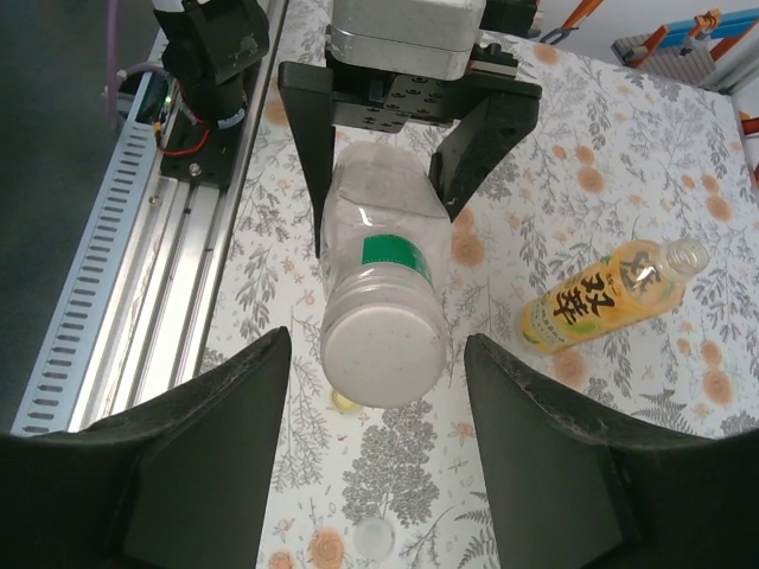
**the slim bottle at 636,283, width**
Roughly 5.8 cm

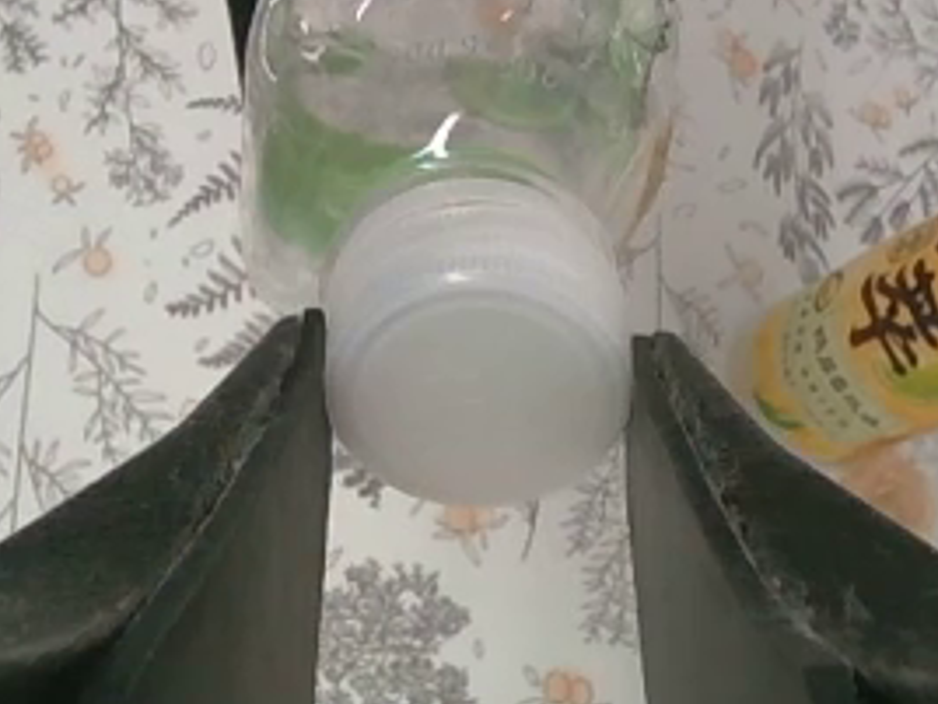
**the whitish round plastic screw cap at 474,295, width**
Roughly 3.0 cm

